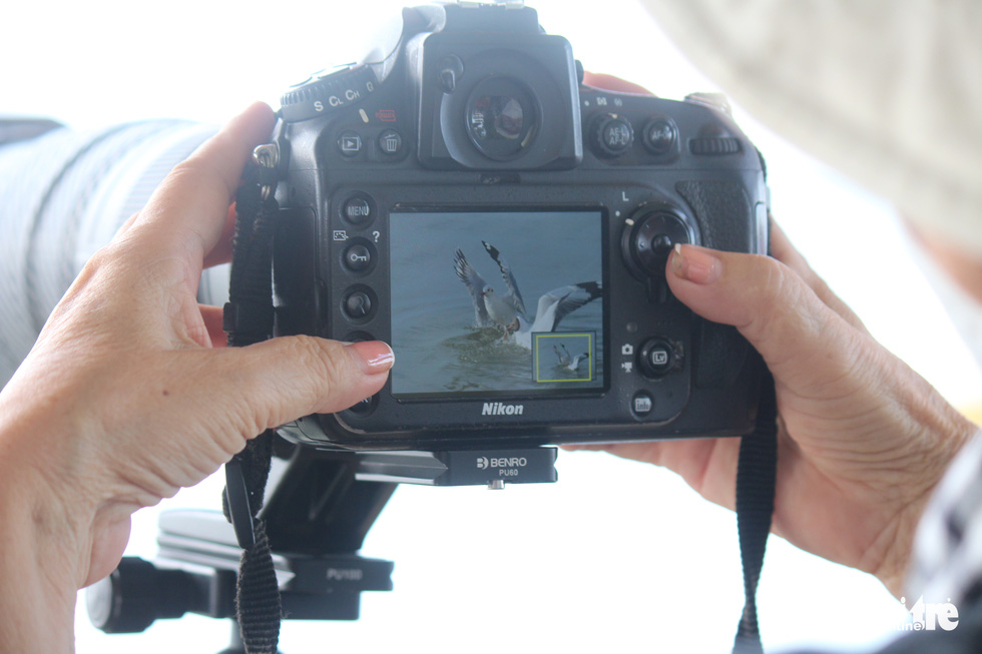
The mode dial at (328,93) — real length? About 30 millimetres.
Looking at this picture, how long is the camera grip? About 66 millimetres.
